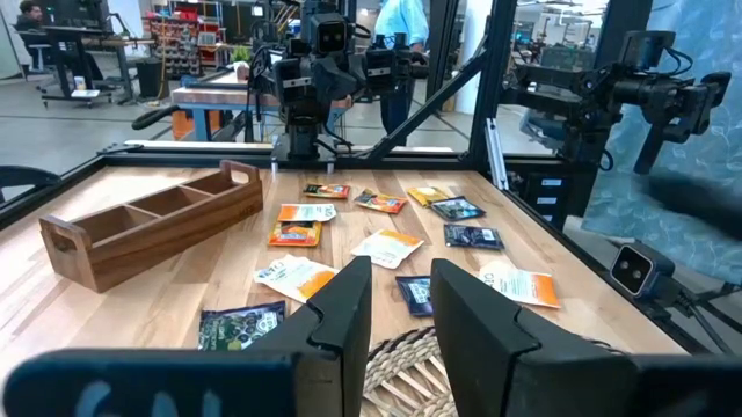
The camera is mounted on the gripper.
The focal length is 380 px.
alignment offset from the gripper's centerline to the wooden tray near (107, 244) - Left by 27.1cm, then down by 9.9cm
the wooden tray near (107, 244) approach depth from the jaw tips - 23.3cm
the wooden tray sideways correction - Left by 27.1cm
